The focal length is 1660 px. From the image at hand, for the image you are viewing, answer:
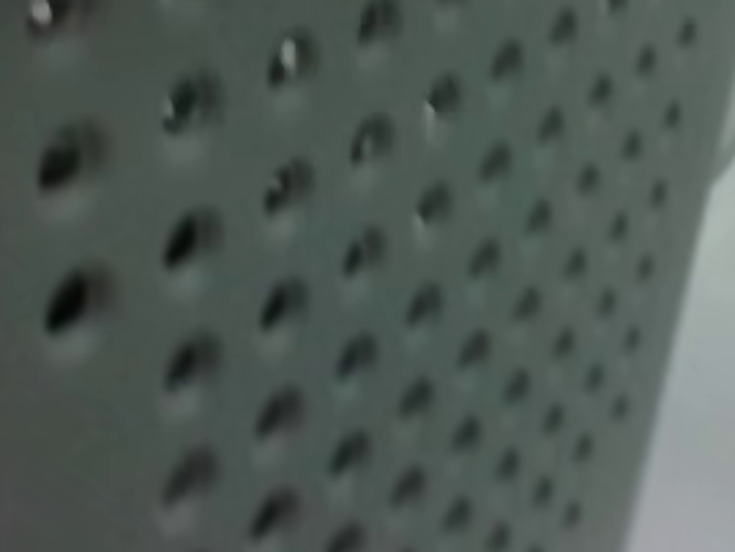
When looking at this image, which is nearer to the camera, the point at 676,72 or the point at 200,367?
the point at 200,367

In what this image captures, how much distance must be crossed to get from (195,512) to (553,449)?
70 mm

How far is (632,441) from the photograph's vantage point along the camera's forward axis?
0.713ft

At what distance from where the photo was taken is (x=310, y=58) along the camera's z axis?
0.118 m

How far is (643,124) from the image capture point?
17.7 cm

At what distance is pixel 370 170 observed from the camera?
0.131m

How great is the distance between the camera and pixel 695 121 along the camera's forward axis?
7.54 inches

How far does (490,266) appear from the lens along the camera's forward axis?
6.17 inches

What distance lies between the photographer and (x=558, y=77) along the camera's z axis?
0.154 meters

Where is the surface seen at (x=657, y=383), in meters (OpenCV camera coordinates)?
(0.038, 0.014, 0.219)

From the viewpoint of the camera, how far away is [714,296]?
344 millimetres

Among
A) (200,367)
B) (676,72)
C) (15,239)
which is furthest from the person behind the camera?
(676,72)

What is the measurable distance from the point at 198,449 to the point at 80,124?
0.109 ft

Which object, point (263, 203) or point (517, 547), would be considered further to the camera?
point (517, 547)

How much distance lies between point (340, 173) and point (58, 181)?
0.031 metres

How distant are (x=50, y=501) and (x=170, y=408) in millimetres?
11

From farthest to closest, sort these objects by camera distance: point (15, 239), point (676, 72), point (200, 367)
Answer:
point (676, 72) > point (200, 367) > point (15, 239)

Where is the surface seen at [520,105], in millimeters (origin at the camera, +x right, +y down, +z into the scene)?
(14, -15, 149)

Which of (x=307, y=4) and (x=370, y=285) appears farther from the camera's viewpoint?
(x=370, y=285)

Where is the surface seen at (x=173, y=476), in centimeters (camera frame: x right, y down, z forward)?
(-1.4, 1.5, 12.4)

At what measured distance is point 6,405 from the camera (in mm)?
106

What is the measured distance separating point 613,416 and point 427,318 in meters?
0.063

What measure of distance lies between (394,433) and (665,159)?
0.054 meters
